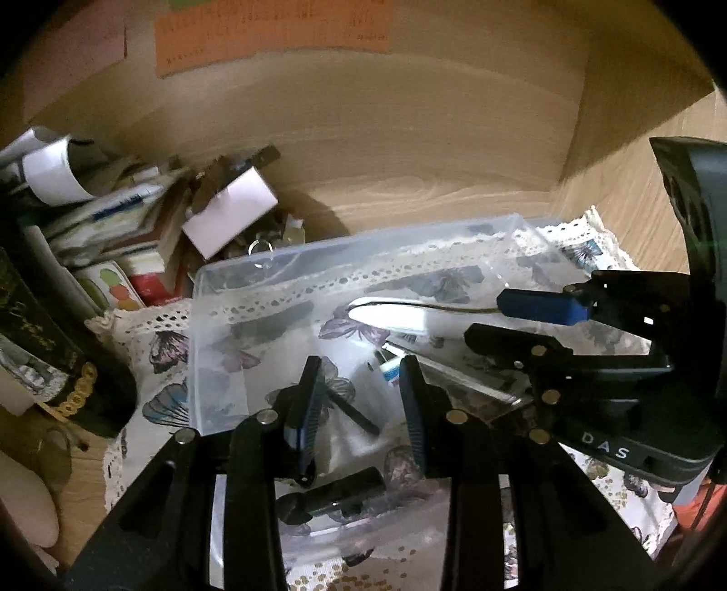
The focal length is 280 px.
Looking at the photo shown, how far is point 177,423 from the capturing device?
142mm

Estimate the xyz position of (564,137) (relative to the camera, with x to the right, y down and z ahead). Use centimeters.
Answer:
(30.4, -23.5, 29.1)

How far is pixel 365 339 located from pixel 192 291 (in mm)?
140

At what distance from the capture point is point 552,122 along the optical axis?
0.270 meters

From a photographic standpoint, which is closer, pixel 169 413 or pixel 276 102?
pixel 169 413

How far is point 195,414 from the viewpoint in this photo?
0.091m

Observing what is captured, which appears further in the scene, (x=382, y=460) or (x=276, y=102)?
(x=276, y=102)

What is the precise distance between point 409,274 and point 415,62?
0.211 m

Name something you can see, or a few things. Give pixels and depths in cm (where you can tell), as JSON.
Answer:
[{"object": "small white carton", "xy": [231, 218], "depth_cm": 18.1}, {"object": "blue label", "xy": [390, 373]}, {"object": "clear plastic box", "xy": [200, 318]}, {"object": "black stick", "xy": [354, 413], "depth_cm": 16.7}, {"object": "shiny blade", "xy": [390, 313], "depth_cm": 19.3}]

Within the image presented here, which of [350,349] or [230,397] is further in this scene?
[350,349]

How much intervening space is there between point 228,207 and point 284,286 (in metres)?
0.072

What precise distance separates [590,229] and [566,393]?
1.198ft

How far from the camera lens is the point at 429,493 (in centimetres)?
13.0

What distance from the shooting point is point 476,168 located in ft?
0.995

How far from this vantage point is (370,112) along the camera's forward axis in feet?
0.736

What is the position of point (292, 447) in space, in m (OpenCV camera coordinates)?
(-0.021, 0.045, 0.071)

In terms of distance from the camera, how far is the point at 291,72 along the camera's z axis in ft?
0.579

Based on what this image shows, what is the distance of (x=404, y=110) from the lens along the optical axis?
231 millimetres
